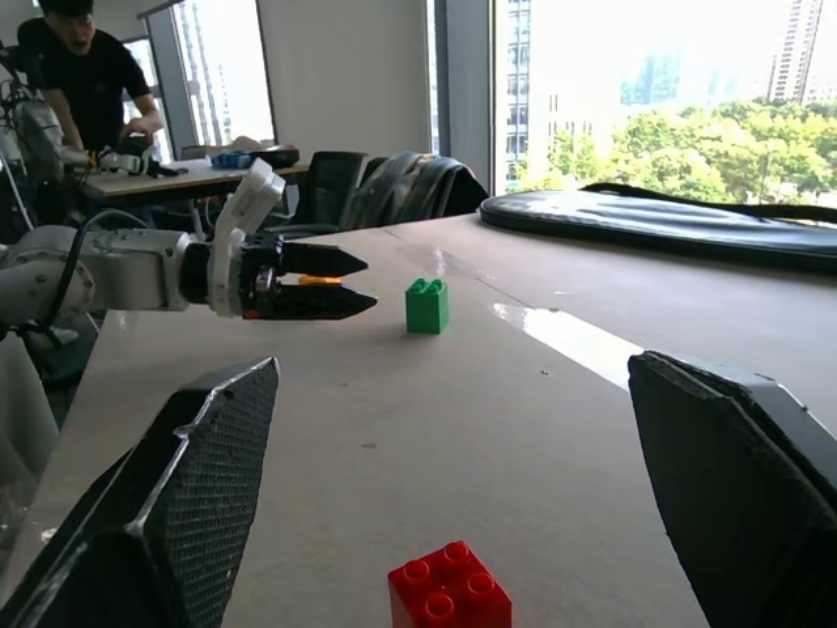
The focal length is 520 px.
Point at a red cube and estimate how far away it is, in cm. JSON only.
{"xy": [449, 593], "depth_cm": 16.6}
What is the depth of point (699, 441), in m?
0.07
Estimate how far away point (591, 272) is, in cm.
58.6
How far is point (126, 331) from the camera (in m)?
0.47
